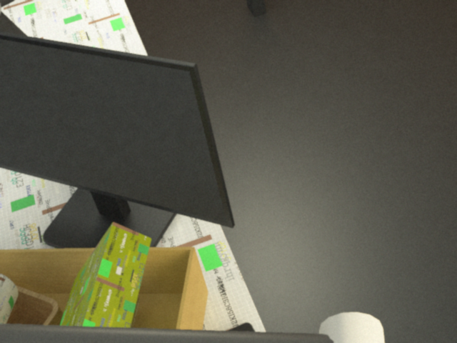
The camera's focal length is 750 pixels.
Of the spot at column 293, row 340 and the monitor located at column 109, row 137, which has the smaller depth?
spot at column 293, row 340
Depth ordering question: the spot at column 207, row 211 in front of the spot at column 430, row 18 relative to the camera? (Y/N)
Y
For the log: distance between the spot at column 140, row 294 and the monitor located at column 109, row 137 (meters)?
0.27
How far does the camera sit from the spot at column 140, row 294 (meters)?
1.25
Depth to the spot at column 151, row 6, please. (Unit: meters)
3.11
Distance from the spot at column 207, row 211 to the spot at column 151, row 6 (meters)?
2.06
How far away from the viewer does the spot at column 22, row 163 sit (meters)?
1.36
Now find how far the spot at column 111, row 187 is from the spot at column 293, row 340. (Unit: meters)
0.66
